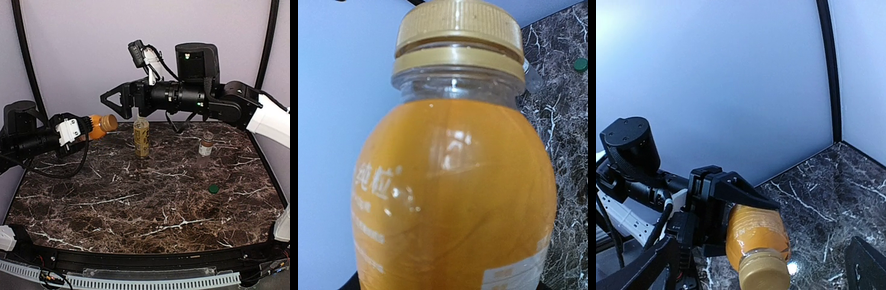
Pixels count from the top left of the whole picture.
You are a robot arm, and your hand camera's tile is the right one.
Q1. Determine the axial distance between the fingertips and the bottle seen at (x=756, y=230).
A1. 64 millimetres.

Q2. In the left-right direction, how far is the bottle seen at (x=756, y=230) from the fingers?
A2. 6 millimetres to the left.

